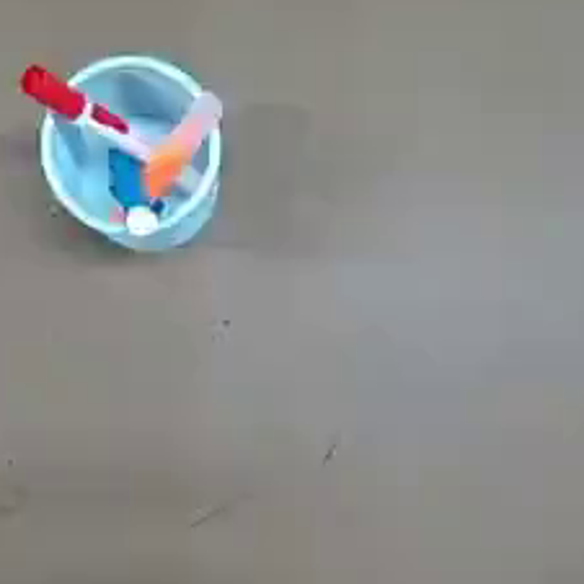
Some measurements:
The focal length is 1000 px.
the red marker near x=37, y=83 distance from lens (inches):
18.6
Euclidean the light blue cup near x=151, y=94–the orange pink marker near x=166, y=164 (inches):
1.7
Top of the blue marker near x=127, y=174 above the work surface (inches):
4.6
